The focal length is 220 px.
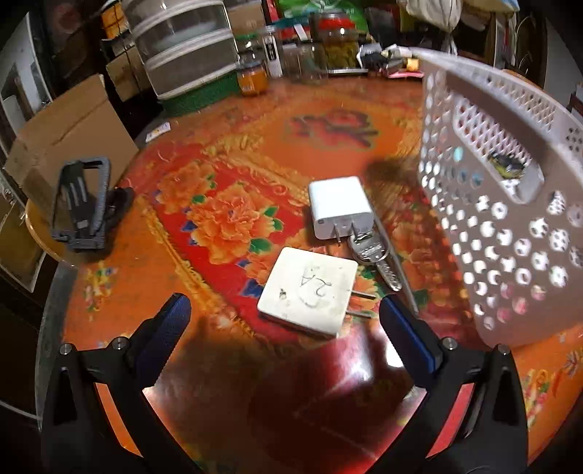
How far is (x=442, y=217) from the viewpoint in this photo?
14.4 cm

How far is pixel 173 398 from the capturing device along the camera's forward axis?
11.4 centimetres

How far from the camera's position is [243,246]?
0.19 meters

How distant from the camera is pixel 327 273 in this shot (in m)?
0.13

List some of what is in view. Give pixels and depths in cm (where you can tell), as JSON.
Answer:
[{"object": "black phone stand", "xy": [82, 204]}, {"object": "white plug adapter", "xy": [339, 208], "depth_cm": 15.3}, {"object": "cardboard box", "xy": [69, 135]}, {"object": "white perforated basket", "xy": [503, 204]}]

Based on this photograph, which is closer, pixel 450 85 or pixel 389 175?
pixel 450 85

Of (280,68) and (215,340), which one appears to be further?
(280,68)

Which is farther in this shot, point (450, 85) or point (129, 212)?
point (129, 212)

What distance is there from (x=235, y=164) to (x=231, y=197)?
0.06 meters

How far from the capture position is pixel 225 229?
202mm

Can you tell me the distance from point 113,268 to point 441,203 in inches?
12.95

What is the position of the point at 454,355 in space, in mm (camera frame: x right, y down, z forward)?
(60, 45, 53)

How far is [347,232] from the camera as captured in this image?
0.520 feet

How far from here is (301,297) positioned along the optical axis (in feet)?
0.40

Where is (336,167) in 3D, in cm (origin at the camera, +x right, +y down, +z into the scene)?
(5.5, -6.6, 22.8)

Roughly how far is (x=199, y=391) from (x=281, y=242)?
13.4 centimetres

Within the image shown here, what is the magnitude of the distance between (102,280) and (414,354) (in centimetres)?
29.1

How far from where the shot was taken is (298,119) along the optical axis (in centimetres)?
31.3
